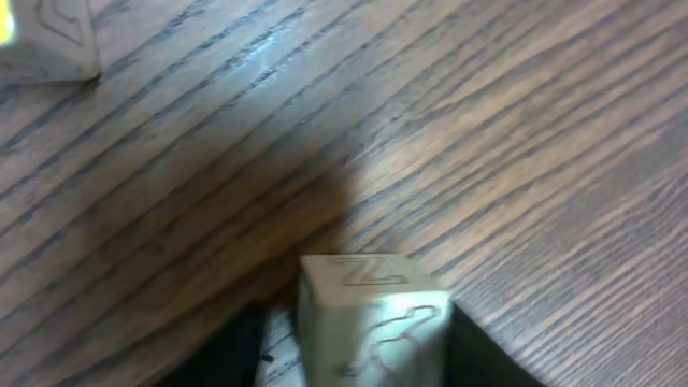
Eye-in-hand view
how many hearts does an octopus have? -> Three hearts
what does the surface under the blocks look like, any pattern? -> It's brown with dark, roughly parallel wood-grain streaks running diagonally.
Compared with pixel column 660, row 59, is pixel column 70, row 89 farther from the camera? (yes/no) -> no
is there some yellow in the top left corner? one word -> Yes
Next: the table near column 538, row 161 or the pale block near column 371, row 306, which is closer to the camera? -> In the depth comparison of the table near column 538, row 161 and the pale block near column 371, row 306, the closer one is the pale block.
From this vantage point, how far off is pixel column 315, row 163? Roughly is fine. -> The depth of pixel column 315, row 163 is 98 mm.
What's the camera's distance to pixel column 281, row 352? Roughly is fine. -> Along the camera's viewing axis, pixel column 281, row 352 is 104 mm out.
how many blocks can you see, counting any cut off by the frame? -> There are two blocks in view.
